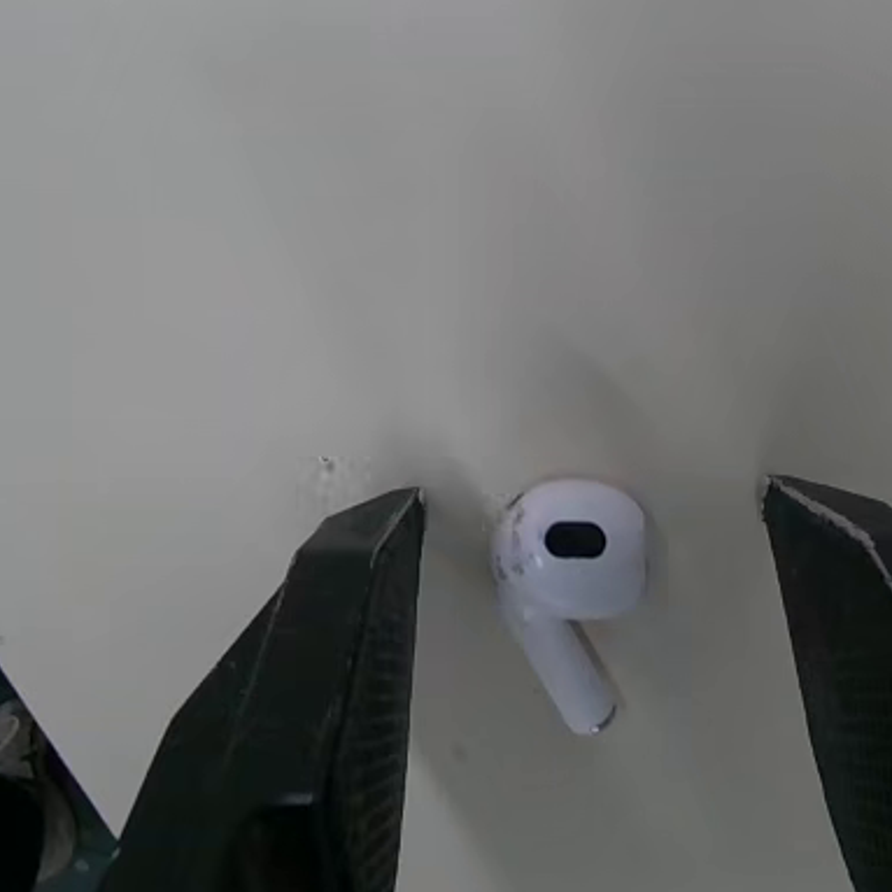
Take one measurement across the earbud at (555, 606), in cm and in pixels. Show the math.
Real span ≈ 1.5 cm
Edges: (504, 606), (634, 606)
Apparent span = 634 − 504 = 130 px
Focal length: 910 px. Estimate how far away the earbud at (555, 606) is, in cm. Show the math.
Distance = focal length × real span ÷ apparent span = 910 × 1.5 ÷ 130 = 10.5 cm
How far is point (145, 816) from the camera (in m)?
0.061
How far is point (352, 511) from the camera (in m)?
0.090
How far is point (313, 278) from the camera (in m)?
0.099
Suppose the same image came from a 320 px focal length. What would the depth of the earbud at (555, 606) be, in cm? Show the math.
Distance = focal length × real span ÷ apparent span = 320 × 1.5 ÷ 130 = 3.7 cm
